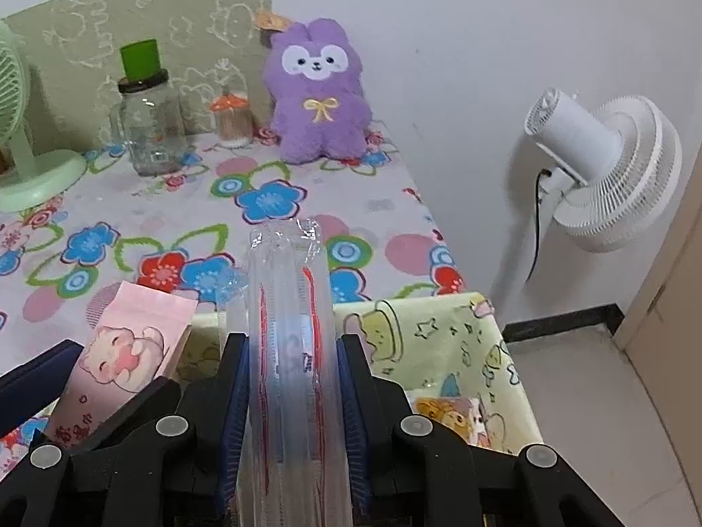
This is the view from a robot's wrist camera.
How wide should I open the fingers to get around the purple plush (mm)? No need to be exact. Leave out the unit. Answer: 122
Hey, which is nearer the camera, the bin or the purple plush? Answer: bin
